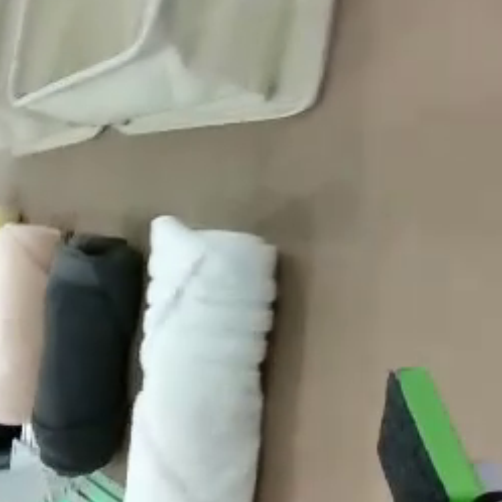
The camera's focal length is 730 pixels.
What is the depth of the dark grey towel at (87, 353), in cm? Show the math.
Physical size ≈ 20.4 cm
Endpoints: (74, 473), (100, 239)
Apparent size = √((100 - 74)² + (473 - 239)²) = 235 px
Distance from the camera = focal length · physical size / apparent size = 730 · 20.4 / 235 = 63.4 cm
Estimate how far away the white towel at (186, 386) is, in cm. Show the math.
Physical size ≈ 7.4 cm
Endpoints: (144, 382), (260, 394)
Apparent size = √((260 - 144)² + (394 - 382)²) = 117 px
Distance from the camera = focal length · physical size / apparent size = 730 · 7.4 / 117 = 46.2 cm
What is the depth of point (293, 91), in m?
0.469
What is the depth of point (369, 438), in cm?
39.4
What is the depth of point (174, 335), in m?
0.449
